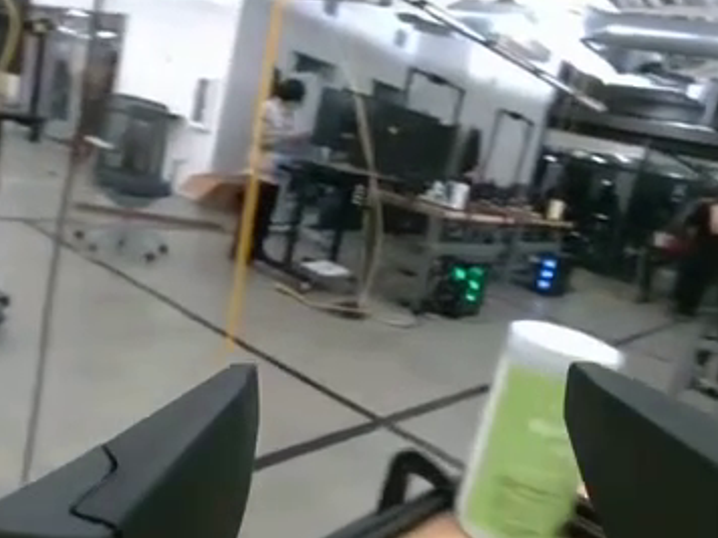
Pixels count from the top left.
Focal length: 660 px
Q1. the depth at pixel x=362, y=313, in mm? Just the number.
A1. 4476

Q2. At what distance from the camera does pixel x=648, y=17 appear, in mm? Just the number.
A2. 4845

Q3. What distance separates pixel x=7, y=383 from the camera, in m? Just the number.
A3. 2.417

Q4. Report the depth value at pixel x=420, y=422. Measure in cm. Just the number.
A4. 302.4

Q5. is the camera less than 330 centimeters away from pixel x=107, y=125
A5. Nope.

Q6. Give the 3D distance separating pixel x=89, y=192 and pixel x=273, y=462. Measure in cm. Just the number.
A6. 335.4

